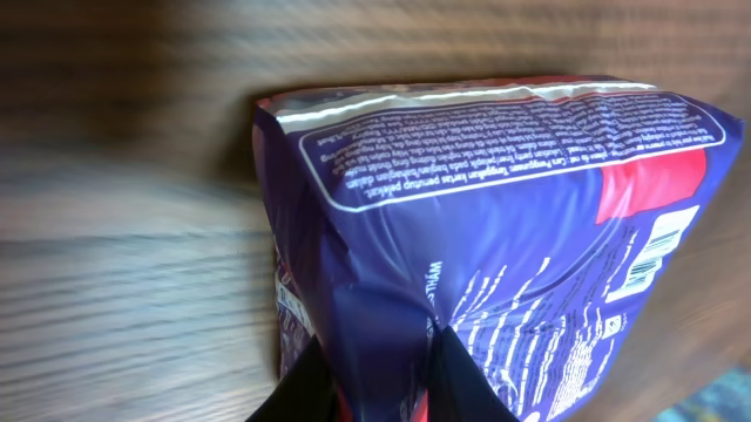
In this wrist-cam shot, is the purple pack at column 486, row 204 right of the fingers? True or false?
true
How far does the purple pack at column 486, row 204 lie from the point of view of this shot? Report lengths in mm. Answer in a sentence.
Looking through the camera, the purple pack at column 486, row 204 is about 75 millimetres away.
